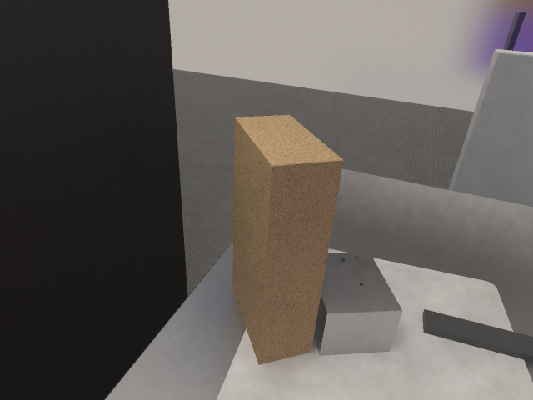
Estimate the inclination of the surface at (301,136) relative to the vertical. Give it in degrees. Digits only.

90

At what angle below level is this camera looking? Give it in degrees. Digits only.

30

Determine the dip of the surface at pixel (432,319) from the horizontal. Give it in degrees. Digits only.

0

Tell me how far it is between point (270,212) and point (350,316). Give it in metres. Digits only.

0.15

